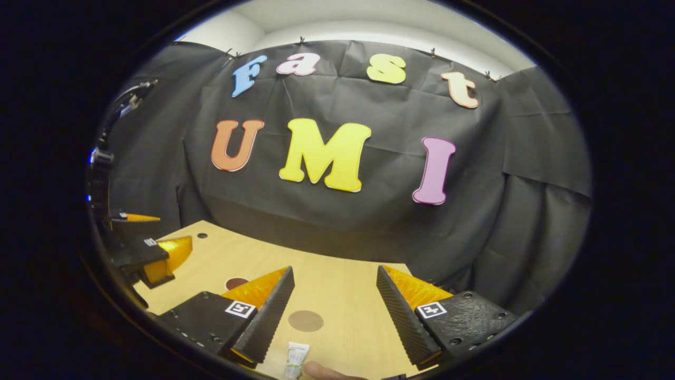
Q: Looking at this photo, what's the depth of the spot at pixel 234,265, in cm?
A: 50.1 centimetres
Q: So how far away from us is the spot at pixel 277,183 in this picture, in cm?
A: 70.7 centimetres
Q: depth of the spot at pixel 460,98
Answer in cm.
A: 54.5 centimetres
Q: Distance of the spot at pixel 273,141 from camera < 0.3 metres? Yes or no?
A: no
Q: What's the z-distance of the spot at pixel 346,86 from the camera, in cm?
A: 63.2 centimetres
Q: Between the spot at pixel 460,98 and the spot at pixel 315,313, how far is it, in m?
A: 1.177 metres
